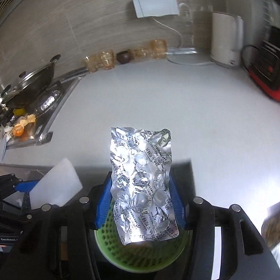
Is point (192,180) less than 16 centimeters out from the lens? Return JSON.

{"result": false}

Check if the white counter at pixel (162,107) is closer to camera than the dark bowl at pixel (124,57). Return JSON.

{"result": true}

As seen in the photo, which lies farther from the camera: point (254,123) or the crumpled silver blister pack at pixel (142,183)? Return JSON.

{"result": "point (254,123)"}

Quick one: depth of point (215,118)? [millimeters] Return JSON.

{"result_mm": 270}

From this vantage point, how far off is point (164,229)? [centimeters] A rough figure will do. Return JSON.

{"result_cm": 10}

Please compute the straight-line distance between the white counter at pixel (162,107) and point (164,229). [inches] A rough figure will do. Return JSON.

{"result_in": 11}

